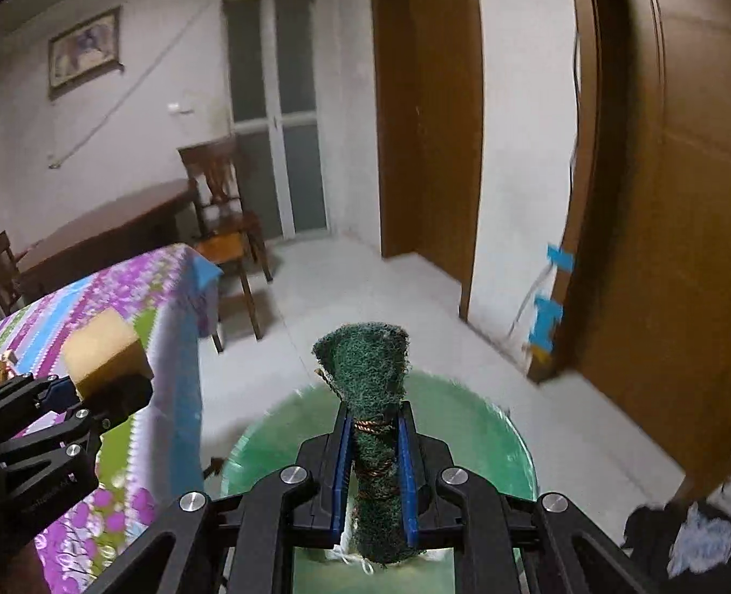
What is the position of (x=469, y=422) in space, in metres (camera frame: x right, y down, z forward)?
(0.094, 0.112, 0.273)

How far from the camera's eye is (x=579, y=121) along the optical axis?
0.726 meters

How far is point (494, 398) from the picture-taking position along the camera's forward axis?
3.776 feet

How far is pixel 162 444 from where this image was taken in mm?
266

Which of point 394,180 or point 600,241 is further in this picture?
point 394,180

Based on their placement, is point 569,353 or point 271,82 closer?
point 569,353

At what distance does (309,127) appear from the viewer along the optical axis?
2.241 m

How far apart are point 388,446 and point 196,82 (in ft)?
8.146

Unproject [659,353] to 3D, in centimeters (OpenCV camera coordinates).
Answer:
(101.9, 16.5, 79.7)

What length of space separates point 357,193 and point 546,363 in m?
1.774

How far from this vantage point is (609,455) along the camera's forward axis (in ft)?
2.739

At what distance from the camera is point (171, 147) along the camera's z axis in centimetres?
181.4

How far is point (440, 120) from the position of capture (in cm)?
162.0

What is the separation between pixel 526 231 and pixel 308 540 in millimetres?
1211

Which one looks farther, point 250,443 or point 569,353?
point 569,353

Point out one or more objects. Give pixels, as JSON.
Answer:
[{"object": "brown door", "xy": [699, 230]}]

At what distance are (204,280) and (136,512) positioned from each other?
649 mm

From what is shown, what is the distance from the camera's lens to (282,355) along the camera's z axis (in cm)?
144.7
